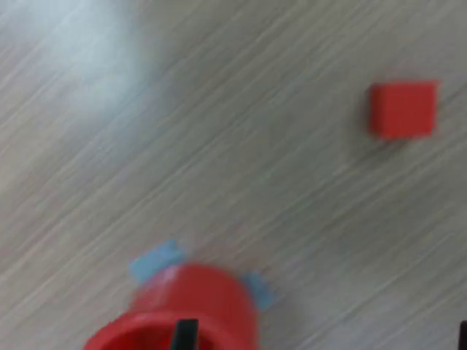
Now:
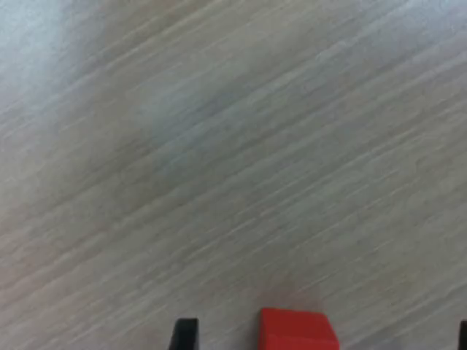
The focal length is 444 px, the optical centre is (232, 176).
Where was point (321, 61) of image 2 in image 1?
out of view
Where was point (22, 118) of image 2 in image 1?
out of view
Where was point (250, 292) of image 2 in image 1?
[357, 78]
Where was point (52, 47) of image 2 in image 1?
out of view
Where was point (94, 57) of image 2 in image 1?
out of view
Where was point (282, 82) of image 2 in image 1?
out of view
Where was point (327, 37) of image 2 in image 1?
out of view
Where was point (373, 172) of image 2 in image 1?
out of view
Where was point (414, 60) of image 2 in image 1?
out of view
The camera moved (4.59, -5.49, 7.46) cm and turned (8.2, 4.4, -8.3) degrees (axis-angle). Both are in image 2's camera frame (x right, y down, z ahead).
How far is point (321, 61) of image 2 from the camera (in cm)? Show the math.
In image 1: out of view, so can't triangulate
Estimated depth: about 17.0 cm
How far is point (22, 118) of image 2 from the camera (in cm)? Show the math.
In image 1: out of view, so can't triangulate
Estimated depth: about 17.2 cm
